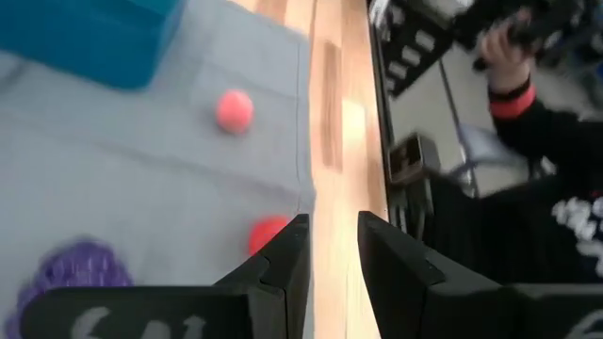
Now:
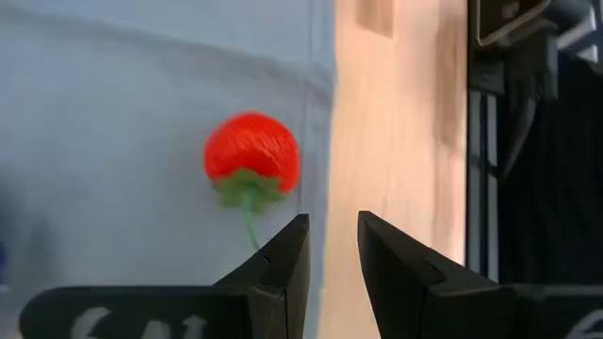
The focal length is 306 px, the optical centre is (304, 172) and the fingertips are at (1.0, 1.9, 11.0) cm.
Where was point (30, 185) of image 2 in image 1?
[133, 252]
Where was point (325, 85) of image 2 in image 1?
[310, 200]
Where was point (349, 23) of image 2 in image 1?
[318, 164]
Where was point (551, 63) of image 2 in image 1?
[428, 196]
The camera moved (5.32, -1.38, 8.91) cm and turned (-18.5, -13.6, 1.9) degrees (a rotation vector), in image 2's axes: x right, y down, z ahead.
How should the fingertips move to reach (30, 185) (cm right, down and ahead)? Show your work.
Match in image 1: (133, 252)
Lens distortion: small
Without the rotation = (133, 252) rotated by (18.5, 13.6, -1.9) degrees = (223, 152)
Parallax in x = 223 - 30 = 193 px
Pixels from centre = 223 - 304 = -81 px
Depth = (focal length * move right - pixels from centre * move ahead) / parallax = (306 * 5.32 - (-81) * 8.91) / 193 = (1627.92 - (-721.71)) / 193 = 2349.63 / 193 = 12.2 cm
Right of the camera: about -11.1 cm
Down from the camera: about 0.5 cm
From the fingertips = (right, down, depth) - fingertips = (-11.1, 0.5, 12.2) - (1.0, 1.9, 11.0) = (-12.1, -1.4, 1.2) cm
Between the fingers? no
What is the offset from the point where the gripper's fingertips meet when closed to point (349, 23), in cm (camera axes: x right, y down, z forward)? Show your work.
Match in image 1: (318, 164)
Lens distortion: small
Without the rotation = (318, 164) rotated by (18.5, 13.6, -1.9) degrees = (395, 56)
Parallax in x = 395 - 349 = 46 px
Pixels from centre = 395 - 304 = 91 px
Depth = (focal length * move right - pixels from centre * move ahead) / parallax = (306 * 5.32 - 91 * 8.91) / 46 = (1627.92 - 810.81) / 46 = 817.11 / 46 = 17.8 cm
Right of the camera = (x - centre x) * depth / focal length = (349 - 304) * 17.8 / 306 = 2.6 cm
Down from the camera = (y - centre y) * depth / focal length = (23 - 172) * 17.8 / 306 = -8.7 cm
From the fingertips = (right, down, depth) - fingertips = (2.6, -8.7, 17.8) - (1.0, 1.9, 11.0) = (1.6, -10.6, 6.8) cm
Between the fingers? no
